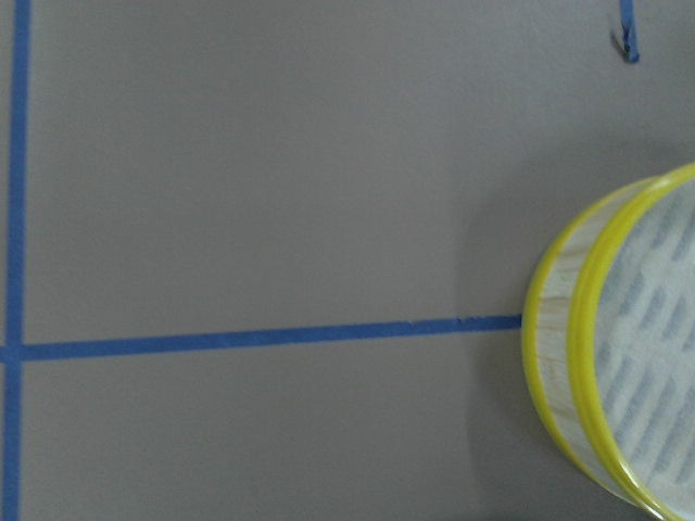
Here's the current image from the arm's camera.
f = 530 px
please estimate depth for pixel (662, 75) -> 33.9 cm
For this image, is pixel (609, 35) less than 80 cm away from the camera? -> yes
the depth at pixel (377, 175)? -> 31.8 cm
Pixel (478, 384) is how far from the camera? -> 31.3 cm
Depth to pixel (540, 460), please. -> 31.1 cm
What's the range from the camera to pixel (321, 156)? -> 31.7 cm
